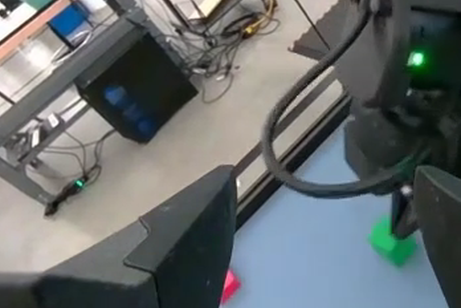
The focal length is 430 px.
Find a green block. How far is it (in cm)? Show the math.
Location: (395, 244)
Edge pixels: (373, 226), (410, 257)
Size in the image = sqrt((410 - 373)**2 + (257 - 226)**2) = 48 px
Real size ~ 4.3 cm
Depth = focal length * real size / size in the image = 430 * 4.3 / 48 = 38.5 cm
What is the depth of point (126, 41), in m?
2.35
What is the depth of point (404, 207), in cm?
35.6
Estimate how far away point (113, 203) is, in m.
2.27
